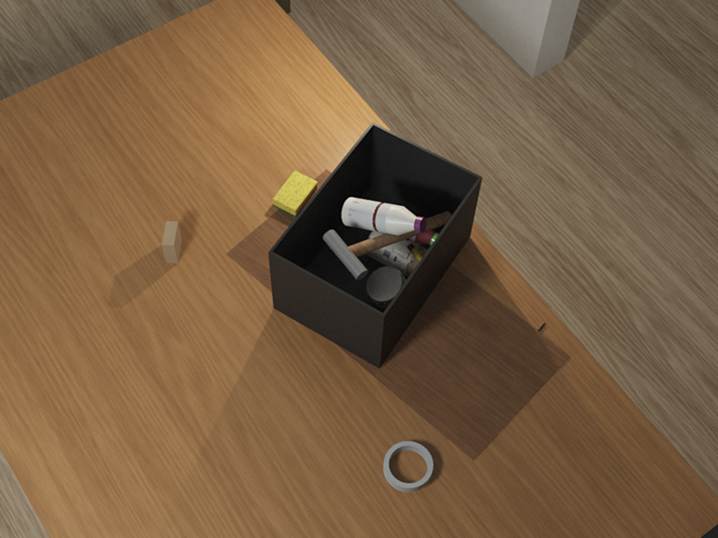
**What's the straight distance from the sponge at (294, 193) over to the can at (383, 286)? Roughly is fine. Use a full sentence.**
From the sponge at (294, 193) to the can at (383, 286) it is 0.3 m.

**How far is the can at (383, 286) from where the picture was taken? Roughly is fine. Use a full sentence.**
Looking through the camera, the can at (383, 286) is about 2.2 m away.

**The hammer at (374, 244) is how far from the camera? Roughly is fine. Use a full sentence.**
The z-distance from the camera to the hammer at (374, 244) is 2.1 m.

